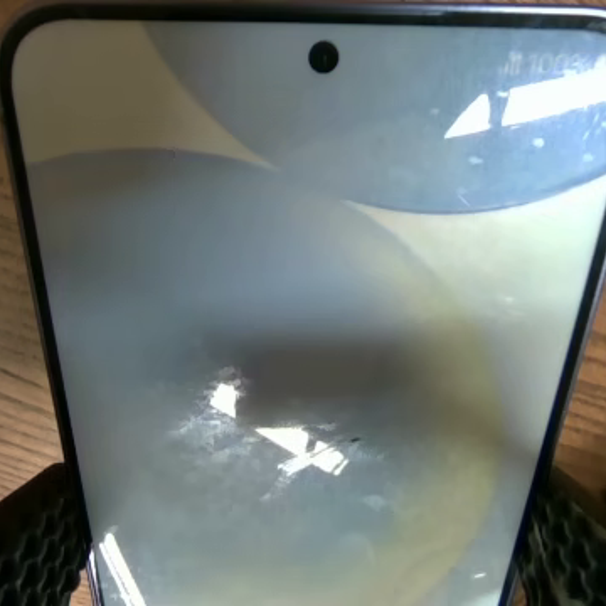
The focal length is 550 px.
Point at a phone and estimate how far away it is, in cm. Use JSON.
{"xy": [322, 179], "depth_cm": 6.6}
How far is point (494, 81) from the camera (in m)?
0.061
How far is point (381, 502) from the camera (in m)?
0.087
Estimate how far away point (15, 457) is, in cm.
19.4
